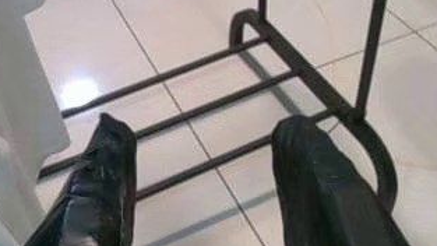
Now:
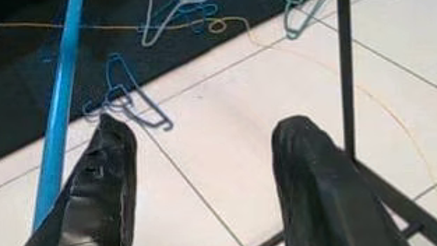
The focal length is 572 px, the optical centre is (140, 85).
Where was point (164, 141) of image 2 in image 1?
[120, 1]
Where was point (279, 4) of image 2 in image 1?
out of view
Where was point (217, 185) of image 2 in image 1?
[155, 38]
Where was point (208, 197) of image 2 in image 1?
[146, 46]
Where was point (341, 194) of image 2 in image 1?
on the gripper
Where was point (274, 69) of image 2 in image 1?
out of view
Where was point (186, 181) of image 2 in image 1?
[131, 32]
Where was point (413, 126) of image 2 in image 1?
[332, 16]
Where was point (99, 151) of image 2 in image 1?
on the gripper
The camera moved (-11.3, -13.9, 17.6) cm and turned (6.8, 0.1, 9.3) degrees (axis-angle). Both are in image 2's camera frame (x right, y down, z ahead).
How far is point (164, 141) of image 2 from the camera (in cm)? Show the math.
Match in image 1: (120, 1)
Lens distortion: small
With the camera's turn undone = (120, 1) rotated by (-6.8, -0.1, -9.3) degrees = (111, 74)
Parallax in y = 74 - 141 = -67 px
Pixels from centre = 74 - 85 = -11 px
Depth = (focal length * move down - pixels from centre * move ahead) / parallax = (572 * (-13.9) - (-11) * 17.6) / (-67) = (-7950.8 - (-193.6)) / (-67) = -7757.2 / (-67) = 115.8 cm
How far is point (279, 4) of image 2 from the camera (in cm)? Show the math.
Match in image 1: out of view, so can't triangulate
Depth ~ 138.0 cm
